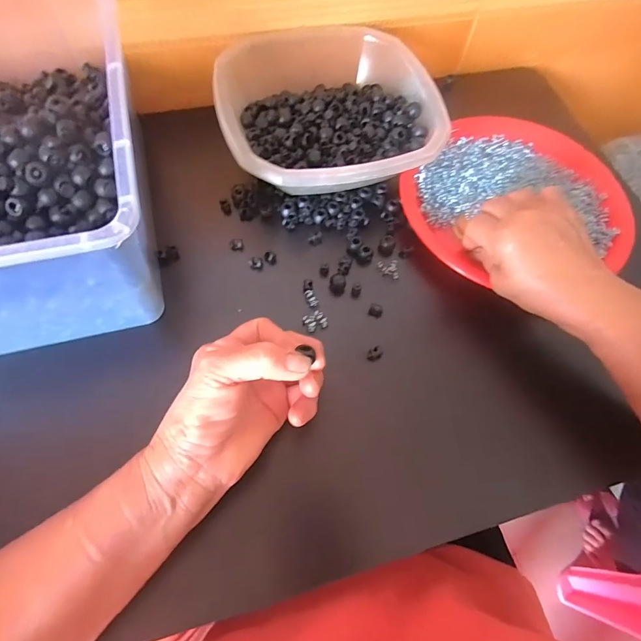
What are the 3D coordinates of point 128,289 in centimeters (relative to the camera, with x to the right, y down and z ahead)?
(-13.8, -2.2, 27.8)

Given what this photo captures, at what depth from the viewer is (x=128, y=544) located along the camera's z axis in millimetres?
219

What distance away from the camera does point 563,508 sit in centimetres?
96.7

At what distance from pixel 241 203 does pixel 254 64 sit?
0.15 metres

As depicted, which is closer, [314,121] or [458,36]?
[314,121]

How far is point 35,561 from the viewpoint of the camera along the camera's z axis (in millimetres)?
207

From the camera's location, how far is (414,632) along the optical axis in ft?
0.77

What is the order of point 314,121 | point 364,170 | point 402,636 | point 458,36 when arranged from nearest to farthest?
1. point 402,636
2. point 364,170
3. point 314,121
4. point 458,36

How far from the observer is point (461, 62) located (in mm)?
507

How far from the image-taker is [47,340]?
12.45 inches

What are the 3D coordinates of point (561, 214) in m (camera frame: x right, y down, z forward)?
(0.190, -0.084, 0.305)

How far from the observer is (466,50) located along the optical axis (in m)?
0.49

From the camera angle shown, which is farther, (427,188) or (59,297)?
(427,188)

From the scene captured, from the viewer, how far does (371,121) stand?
0.40 metres

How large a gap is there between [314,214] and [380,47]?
7.78 inches

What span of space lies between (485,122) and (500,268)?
24.4cm

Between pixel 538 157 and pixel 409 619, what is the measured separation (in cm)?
45.4

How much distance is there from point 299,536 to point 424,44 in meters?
0.60

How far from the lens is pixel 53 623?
0.20 m

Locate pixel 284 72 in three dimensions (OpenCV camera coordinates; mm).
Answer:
(-40, -274, 428)

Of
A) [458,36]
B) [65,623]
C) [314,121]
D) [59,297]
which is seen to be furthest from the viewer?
[458,36]

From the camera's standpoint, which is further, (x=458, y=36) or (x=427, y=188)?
(x=458, y=36)

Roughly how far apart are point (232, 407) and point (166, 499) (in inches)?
2.53
